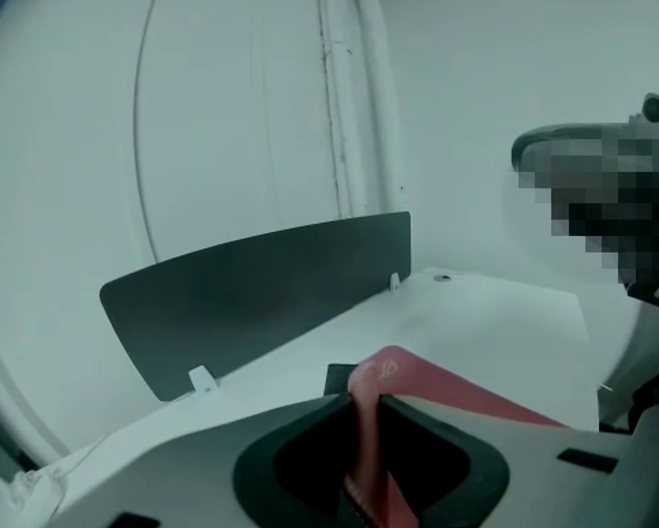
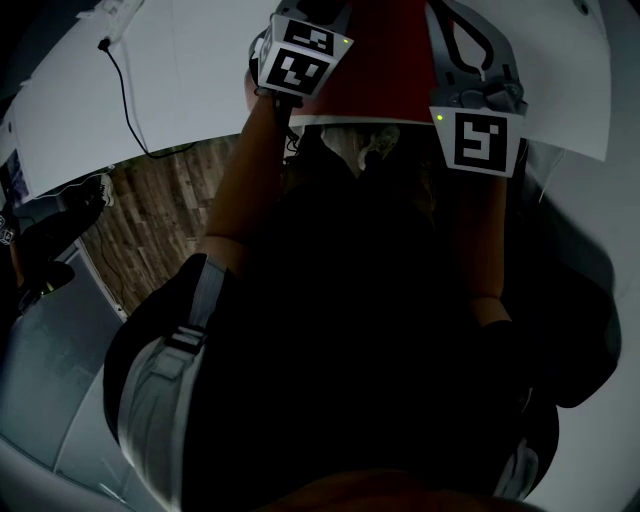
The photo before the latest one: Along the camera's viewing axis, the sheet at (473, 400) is 23.5 cm out.
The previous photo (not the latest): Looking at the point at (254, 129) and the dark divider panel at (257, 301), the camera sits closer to the dark divider panel at (257, 301).
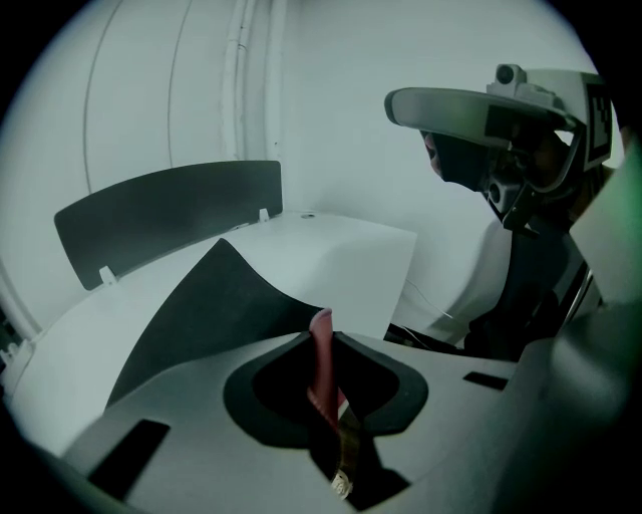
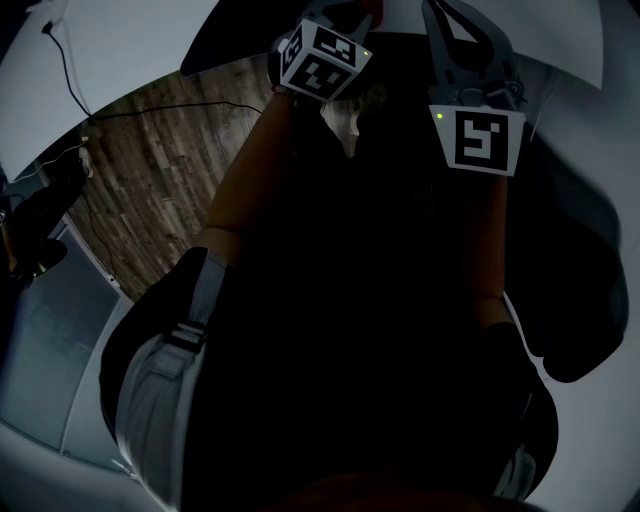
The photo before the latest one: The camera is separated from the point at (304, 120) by 62.8 cm.
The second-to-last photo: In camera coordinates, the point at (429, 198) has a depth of 52.6 cm.
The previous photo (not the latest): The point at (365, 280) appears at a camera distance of 31.8 cm.
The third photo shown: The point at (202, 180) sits 41.7 cm from the camera.
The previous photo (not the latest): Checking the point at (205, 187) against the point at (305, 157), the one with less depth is the point at (205, 187).
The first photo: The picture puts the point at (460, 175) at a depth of 70.0 cm.
